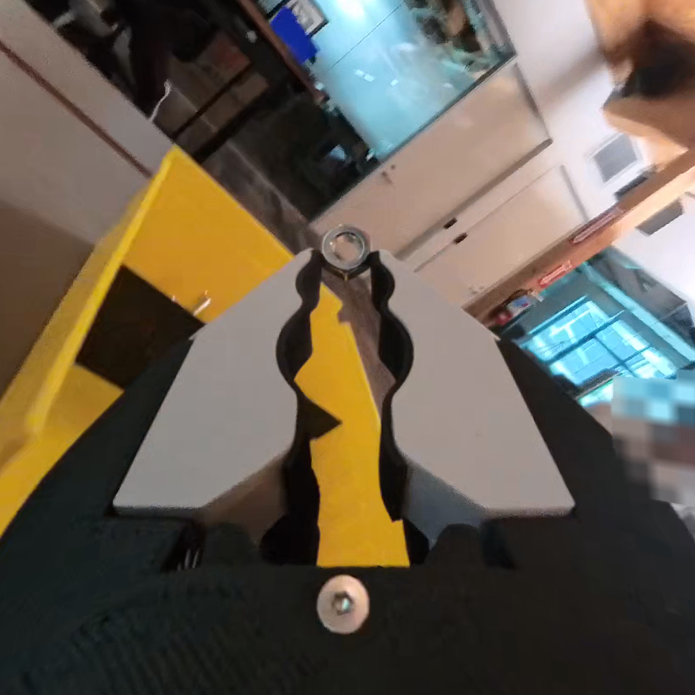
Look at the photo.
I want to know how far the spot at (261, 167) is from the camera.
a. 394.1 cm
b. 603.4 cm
a. 394.1 cm
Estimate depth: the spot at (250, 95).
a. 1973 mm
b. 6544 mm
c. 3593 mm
c. 3593 mm
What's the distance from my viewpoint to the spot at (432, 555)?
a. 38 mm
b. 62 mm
b. 62 mm
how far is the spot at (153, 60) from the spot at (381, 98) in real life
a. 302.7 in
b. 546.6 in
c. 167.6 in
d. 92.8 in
d. 92.8 in
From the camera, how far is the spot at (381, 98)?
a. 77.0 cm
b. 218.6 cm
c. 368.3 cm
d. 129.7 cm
c. 368.3 cm
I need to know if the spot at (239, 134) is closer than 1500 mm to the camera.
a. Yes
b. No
b. No
